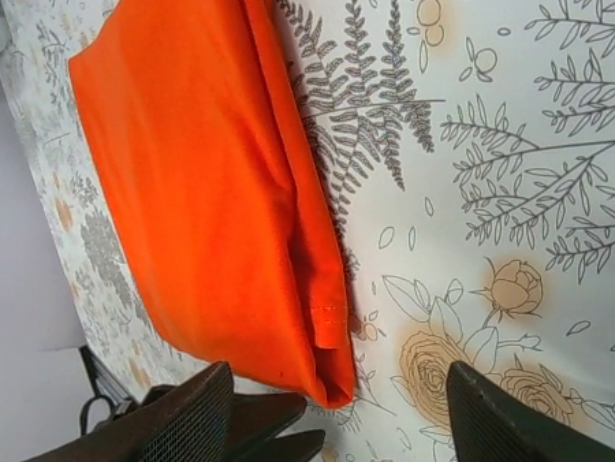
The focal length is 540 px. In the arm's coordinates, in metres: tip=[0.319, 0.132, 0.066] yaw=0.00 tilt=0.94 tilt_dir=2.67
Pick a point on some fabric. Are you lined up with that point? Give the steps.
Fabric: at (186, 104)
Spot straight below the gripper: (466, 310)
Gap right in the picture ≈ -0.145 m
Gap up in the picture ≈ 0.052 m
Picture right, in the arm's axes = (cos(yaw), sin(yaw)) = (cos(0.00), sin(0.00)) = (1.000, 0.000)
Picture up, in the arm's axes = (-sin(yaw), cos(yaw)) = (0.000, 1.000)
Move = gap right × picture right + gap up × picture up = -0.145 × (1.000, 0.000) + 0.052 × (0.000, 1.000) = (-0.145, 0.052) m
New position = tip + move = (0.319, 0.132) + (-0.145, 0.052) = (0.174, 0.184) m
Distance to move = √((-0.145)² + 0.052²) = 0.154 m
Lined up (within 0.02 m)? 0.154 ≥ 0.02, so no
